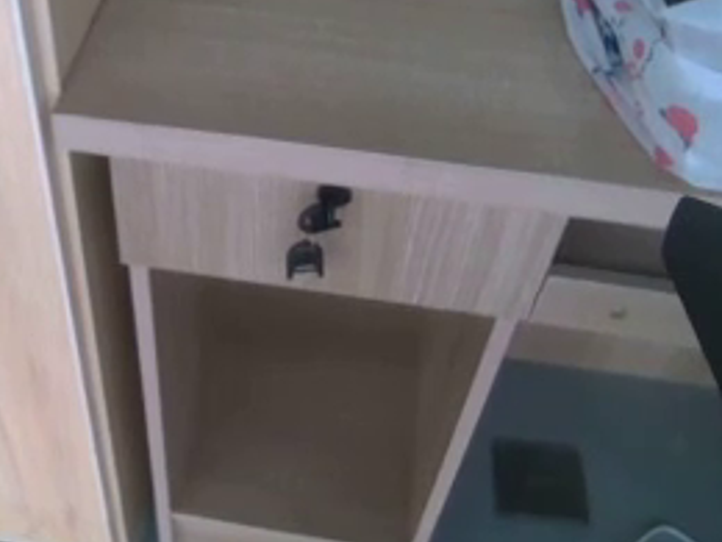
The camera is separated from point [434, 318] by 95 centimetres.
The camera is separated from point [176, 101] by 51 centimetres.
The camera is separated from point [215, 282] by 107 centimetres.
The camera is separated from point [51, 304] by 60 centimetres.
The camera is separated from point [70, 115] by 49 centimetres.
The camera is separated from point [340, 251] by 57 centimetres.
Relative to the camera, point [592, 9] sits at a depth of 56 centimetres.
